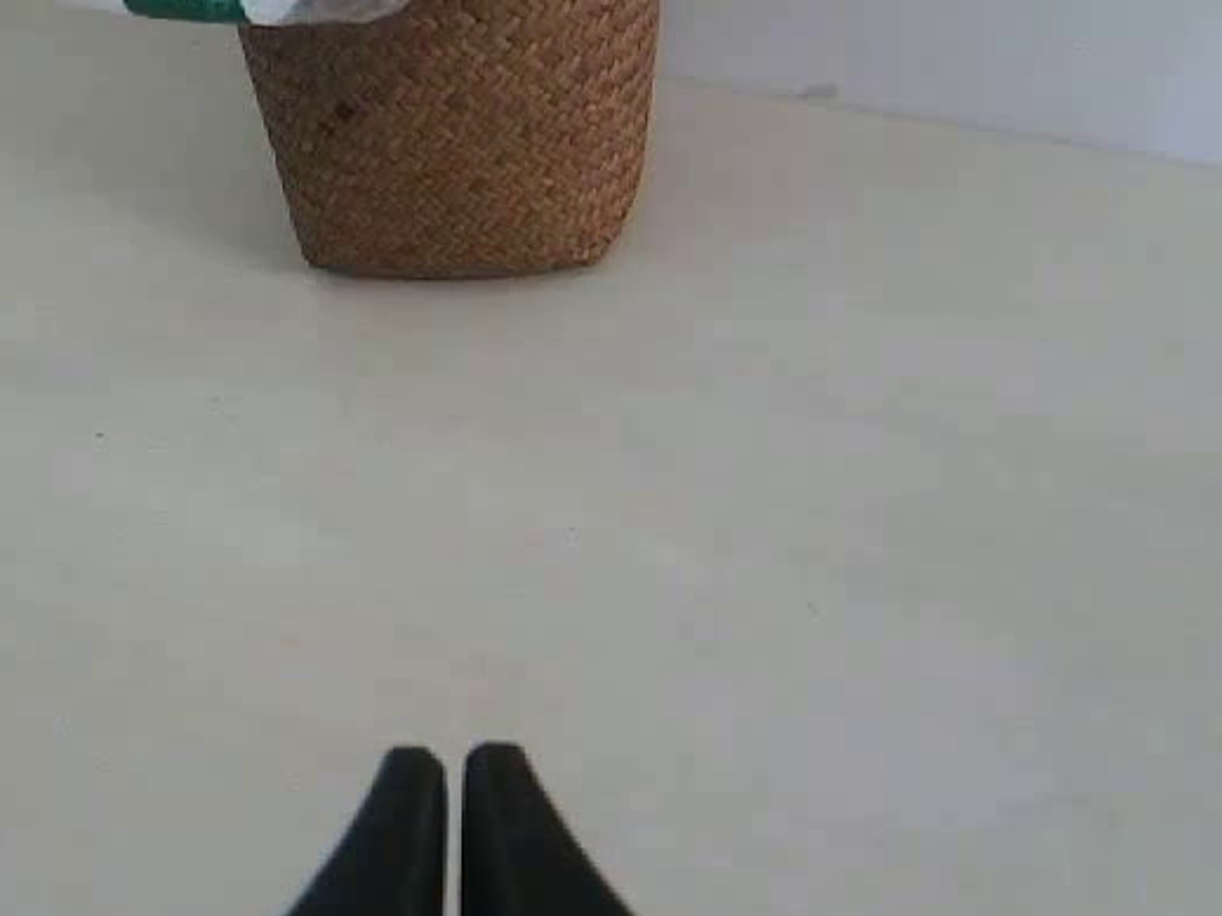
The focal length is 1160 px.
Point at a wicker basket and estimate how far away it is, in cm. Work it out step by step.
Pixel: (460, 140)
Opposite edges: (271, 138), (643, 138)
Size in the image = 643 - 271 = 372 px
True size ≈ 18.1 cm
Depth = focal length × true size / size in the image = 1160 × 18.1 / 372 = 56.4 cm
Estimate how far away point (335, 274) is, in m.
0.62
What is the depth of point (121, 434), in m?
0.55
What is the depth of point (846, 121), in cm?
66.9
